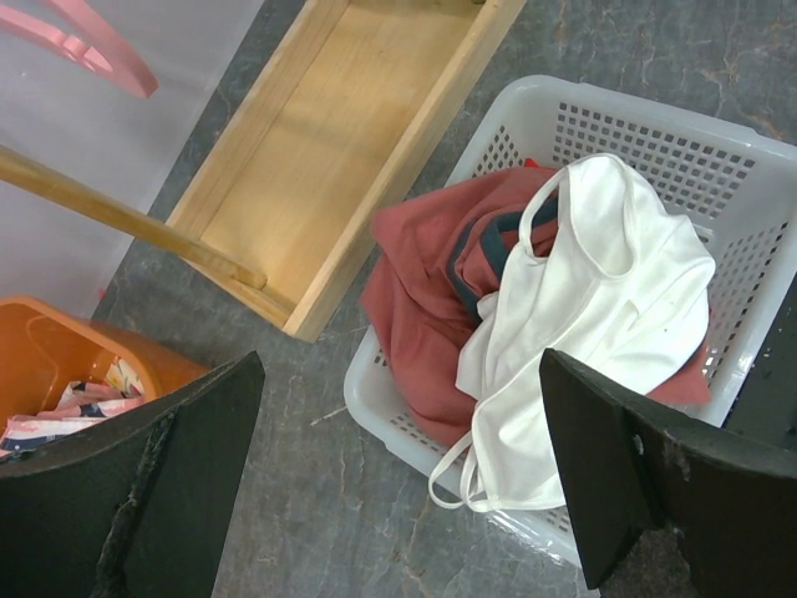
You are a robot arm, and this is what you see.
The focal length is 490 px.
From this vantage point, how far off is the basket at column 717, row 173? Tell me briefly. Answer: Roughly 40 centimetres.
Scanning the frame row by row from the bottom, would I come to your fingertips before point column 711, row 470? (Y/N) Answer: N.
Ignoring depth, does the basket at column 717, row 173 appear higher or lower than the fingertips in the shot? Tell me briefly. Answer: The basket at column 717, row 173 is higher in the shot.
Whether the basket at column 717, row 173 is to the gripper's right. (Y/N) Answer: Y
